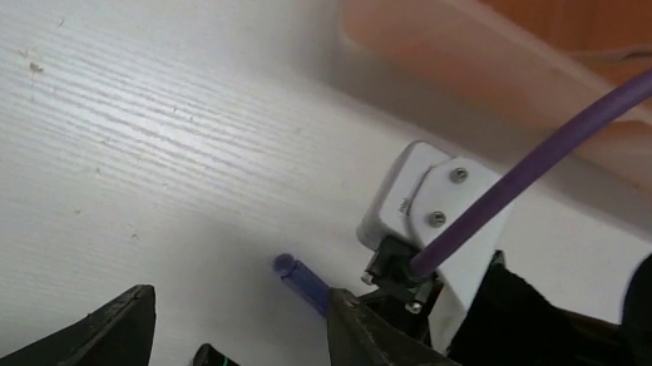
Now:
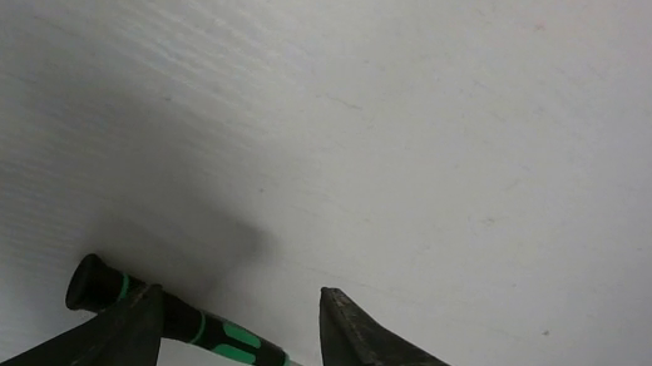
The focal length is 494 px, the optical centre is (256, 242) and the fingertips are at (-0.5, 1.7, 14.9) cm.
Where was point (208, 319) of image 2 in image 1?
out of view
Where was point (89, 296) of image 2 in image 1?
[209, 365]
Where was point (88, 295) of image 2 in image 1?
[208, 365]
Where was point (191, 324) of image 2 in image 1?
out of view
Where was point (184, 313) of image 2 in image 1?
out of view
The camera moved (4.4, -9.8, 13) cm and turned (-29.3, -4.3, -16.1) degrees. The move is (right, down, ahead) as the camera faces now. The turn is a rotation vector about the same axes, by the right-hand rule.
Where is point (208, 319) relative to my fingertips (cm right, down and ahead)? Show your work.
Same point in image 1: out of view, so can't triangulate
Depth ≈ 18.9 cm
Right of the camera = (x − centre x) × depth ÷ focal length = (208 − 256) × 18.9 ÷ 494 = -1.8 cm
Down from the camera = (y − centre y) × depth ÷ focal length = (319 − 242) × 18.9 ÷ 494 = 2.9 cm
Offset = (right, down, depth) − fingertips = (-1.8, 2.9, 18.9) − (-0.5, 1.7, 14.9) = (-1.3, 1.2, 4.0) cm
If I closed now, would that point be between the fingertips? no
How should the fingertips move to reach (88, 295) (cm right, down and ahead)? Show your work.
Same point in image 1: (208, 365)
Lens distortion: small
Corrected for the turn = (208, 365) rotated by (29.3, 4.3, 16.1) degrees = (249, 97)
Parallax in y = 97 − 295 = -198 px
Pixels from centre = 97 − 242 = -145 px
Depth = (focal length × move down − pixels from centre × move ahead) ÷ parallax = (494 × (-9.8) − (-145) × 13) ÷ (-198) = (-4841.2 − (-1885)) ÷ (-198) = -2956.2 ÷ (-198) = 14.9 cm
Right of the camera = (x − centre x) × depth ÷ focal length = (88 − 256) × 14.9 ÷ 494 = -5.1 cm
Down from the camera = (y − centre y) × depth ÷ focal length = (295 − 242) × 14.9 ÷ 494 = 1.6 cm
Offset = (right, down, depth) − fingertips = (-5.1, 1.6, 14.9) − (-0.5, 1.7, 14.9) = (-4.6, -0.1, 0.0) cm
If I closed now, would that point be between the fingertips? maybe
